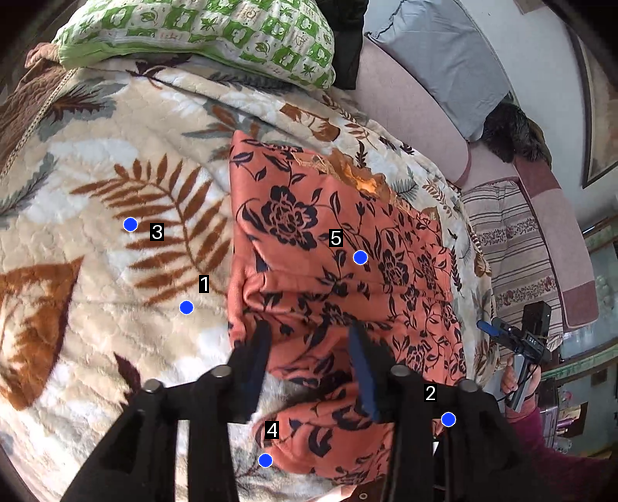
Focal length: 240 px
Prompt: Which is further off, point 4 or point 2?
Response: point 4

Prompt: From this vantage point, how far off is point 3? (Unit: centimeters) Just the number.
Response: 16.0

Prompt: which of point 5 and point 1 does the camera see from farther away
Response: point 5

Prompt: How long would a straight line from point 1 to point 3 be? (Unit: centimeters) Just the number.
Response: 9.0

